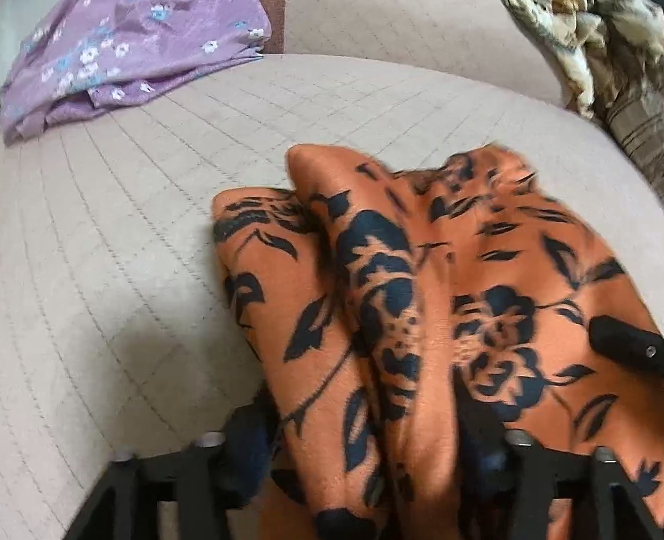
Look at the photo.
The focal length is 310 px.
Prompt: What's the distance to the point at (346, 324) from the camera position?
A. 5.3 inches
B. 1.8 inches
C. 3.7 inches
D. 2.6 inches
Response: C

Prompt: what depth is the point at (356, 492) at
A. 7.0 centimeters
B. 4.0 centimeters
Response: A

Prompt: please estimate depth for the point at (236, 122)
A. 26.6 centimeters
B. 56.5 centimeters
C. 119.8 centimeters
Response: A

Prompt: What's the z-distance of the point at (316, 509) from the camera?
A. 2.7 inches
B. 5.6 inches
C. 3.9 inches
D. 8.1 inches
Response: A

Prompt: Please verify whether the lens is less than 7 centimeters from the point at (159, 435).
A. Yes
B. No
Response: B

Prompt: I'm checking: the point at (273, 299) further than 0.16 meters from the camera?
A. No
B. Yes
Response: A

